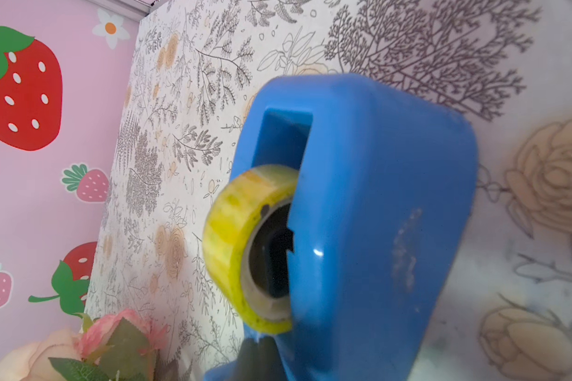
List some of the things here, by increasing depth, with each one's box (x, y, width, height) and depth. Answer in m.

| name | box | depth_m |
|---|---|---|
| yellow tape roll | [203, 165, 95, 169] | 0.081 |
| pink artificial flower | [74, 309, 95, 50] | 0.256 |

